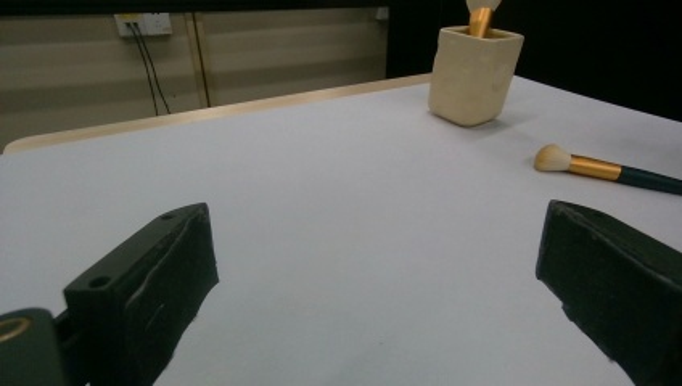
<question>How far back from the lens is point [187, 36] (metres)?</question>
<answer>Measured from the camera, point [187, 36] is 1.333m away.</answer>
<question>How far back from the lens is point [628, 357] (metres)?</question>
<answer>Measured from the camera, point [628, 357] is 0.068m away.</answer>
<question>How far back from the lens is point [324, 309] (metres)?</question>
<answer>Measured from the camera, point [324, 309] is 0.212m away.</answer>
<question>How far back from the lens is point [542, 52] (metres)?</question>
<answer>Measured from the camera, point [542, 52] is 0.921m away.</answer>
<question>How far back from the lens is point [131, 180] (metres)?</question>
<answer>Measured from the camera, point [131, 180] is 0.320m away.</answer>
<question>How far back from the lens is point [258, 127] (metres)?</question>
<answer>Measured from the camera, point [258, 127] is 0.427m away.</answer>
